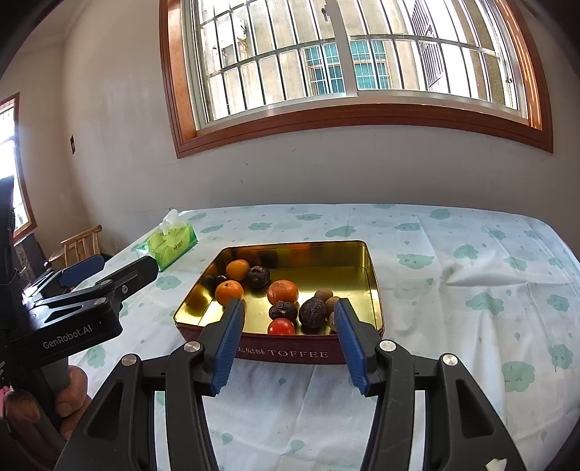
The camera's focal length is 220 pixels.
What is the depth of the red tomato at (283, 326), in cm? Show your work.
Actual size ≈ 2.8 cm
Opposite edges: (268, 326), (294, 326)
Size in pixels = 294 - 268 = 26 px
Depth = focal length * actual size / size in pixels = 220 * 2.8 / 26 = 23.7 cm
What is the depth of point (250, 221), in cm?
60.1
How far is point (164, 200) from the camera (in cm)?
106.7
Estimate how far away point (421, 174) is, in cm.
57.3
